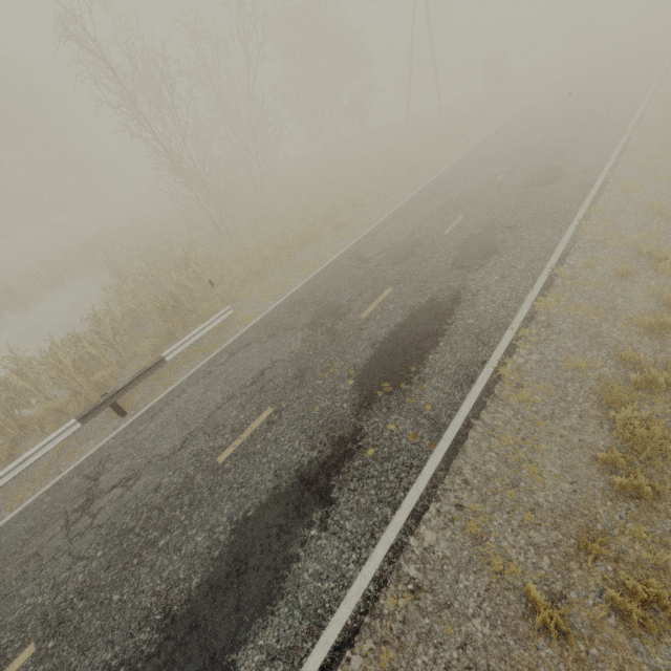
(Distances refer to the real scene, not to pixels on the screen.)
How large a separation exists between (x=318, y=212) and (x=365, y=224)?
3862 millimetres

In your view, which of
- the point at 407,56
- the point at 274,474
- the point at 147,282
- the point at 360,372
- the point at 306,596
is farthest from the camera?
the point at 407,56

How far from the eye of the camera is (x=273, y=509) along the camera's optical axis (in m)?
5.82

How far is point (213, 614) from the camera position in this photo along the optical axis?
485 cm

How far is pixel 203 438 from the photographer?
24.7 feet

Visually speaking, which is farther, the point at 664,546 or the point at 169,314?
the point at 169,314

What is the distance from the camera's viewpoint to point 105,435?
352 inches

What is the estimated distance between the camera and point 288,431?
7.01 m

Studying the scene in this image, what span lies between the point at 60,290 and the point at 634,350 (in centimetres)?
2877

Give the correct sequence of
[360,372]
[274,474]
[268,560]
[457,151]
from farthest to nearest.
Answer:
[457,151]
[360,372]
[274,474]
[268,560]

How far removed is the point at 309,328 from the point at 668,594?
807 centimetres

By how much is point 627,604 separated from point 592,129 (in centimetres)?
2002

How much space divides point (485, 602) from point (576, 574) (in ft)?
3.95

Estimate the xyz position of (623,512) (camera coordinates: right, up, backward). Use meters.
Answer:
(3.99, -2.45, -4.65)

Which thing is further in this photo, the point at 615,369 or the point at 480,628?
the point at 615,369

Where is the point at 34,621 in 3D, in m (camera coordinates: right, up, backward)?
(-4.89, -4.64, -5.45)

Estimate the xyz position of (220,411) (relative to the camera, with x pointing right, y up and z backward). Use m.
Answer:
(-2.76, -1.83, -8.06)

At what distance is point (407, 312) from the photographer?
29.6 feet

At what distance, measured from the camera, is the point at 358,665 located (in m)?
4.18

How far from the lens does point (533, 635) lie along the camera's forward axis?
398 cm

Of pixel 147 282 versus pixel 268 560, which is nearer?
pixel 268 560
